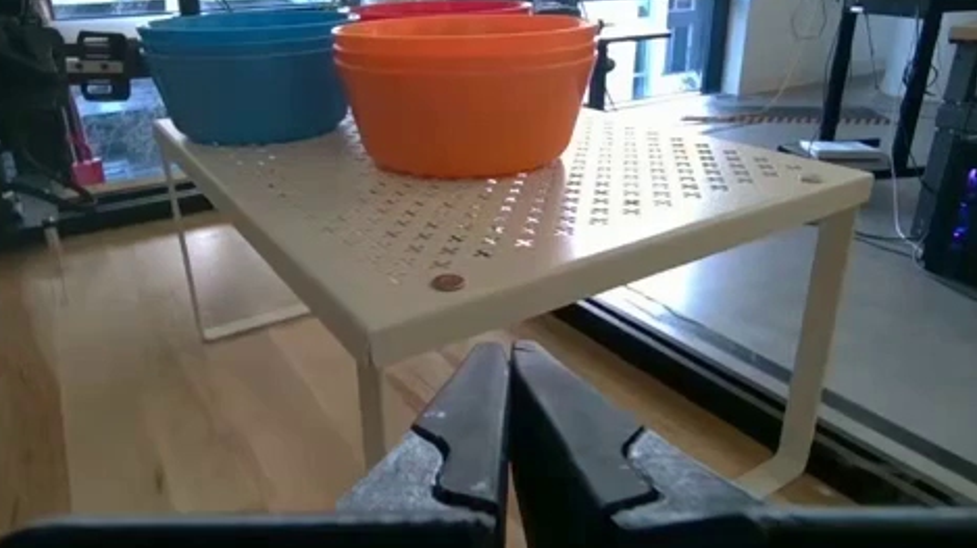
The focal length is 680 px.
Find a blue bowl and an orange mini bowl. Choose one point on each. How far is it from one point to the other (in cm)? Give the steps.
Blue bowl: at (242, 98), depth ≈ 33.1 cm
Orange mini bowl: at (451, 126), depth ≈ 26.5 cm
Difference in the image plane ≈ 10.5 cm
Depth difference = 33.1 - 26.5 = 6.6 cm
Straight-line distance = √(difference in the image plane² + depth difference²) = √(10.5² + 6.6²) = 12.4 cm
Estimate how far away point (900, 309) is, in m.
2.053
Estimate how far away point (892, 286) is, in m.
2.182
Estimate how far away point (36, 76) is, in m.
0.553
